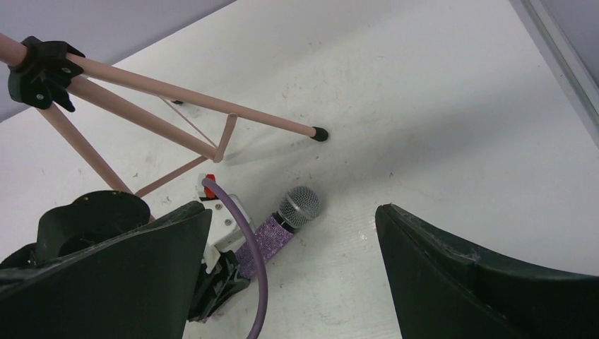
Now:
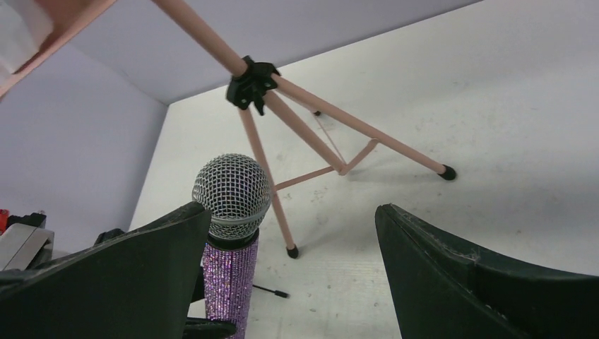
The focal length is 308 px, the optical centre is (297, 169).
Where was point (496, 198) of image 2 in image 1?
[366, 148]
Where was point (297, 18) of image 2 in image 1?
out of view
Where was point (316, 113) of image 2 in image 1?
[176, 102]
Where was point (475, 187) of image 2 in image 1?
[347, 142]
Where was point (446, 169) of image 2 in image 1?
[316, 130]
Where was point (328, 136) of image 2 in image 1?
[192, 124]
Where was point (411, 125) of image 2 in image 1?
[277, 94]
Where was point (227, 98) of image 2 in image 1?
[12, 96]
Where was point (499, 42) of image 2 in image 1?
out of view
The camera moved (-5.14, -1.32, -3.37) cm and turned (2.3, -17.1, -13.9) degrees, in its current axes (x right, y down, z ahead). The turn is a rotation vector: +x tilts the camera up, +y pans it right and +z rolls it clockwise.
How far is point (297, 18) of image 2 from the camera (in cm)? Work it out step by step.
Match in image 1: out of view, so can't triangulate
Estimated depth ≈ 64.2 cm
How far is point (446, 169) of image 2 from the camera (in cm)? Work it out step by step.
Match in image 1: (316, 130)
Lens distortion: small
With the camera's turn undone = (316, 130) rotated by (-2.3, 17.1, 13.9) degrees = (420, 158)
Disparity in x = 420 - 446 = -26 px
Pixels from centre = 420 - 297 = 123 px
Depth = (focal length × move right - pixels from centre × move ahead) / disparity = (308 × (-5.14) - 123 × (-3.37)) / (-26) = (-1583.12 - (-414.51)) / (-26) = -1168.61 / (-26) = 44.9 cm
